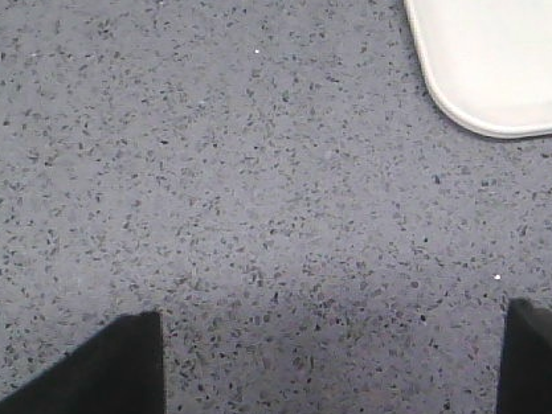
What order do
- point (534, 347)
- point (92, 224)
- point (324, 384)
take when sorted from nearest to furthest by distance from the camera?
point (534, 347) < point (324, 384) < point (92, 224)

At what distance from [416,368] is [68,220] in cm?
14.5

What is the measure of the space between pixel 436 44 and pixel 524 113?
5.1 centimetres

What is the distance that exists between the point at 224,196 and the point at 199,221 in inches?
0.57

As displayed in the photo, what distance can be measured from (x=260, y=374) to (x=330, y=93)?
12.4cm

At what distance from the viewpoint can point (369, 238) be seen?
0.26 metres

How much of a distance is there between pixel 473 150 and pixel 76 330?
0.569ft

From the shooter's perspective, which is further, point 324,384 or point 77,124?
point 77,124

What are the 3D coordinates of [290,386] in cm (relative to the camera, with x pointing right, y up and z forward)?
(0.5, -6.5, 23.5)

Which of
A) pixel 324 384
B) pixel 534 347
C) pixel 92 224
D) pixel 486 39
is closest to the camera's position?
pixel 534 347

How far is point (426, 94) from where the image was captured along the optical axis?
284 mm

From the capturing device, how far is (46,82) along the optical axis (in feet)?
0.94

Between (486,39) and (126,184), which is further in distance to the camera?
(486,39)

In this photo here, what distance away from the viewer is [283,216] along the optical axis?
261 millimetres

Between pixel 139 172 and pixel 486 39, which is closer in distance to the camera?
pixel 139 172

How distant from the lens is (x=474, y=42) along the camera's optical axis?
0.29 meters

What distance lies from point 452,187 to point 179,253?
0.375ft

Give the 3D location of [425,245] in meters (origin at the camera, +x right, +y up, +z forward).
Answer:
(0.060, -0.015, 0.256)

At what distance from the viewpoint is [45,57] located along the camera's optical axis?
0.954 feet

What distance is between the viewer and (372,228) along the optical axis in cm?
25.9

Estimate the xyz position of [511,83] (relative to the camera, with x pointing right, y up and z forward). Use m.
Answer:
(0.106, 0.056, 0.285)

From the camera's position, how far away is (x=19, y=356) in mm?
241

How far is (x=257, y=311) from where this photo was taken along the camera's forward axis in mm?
246
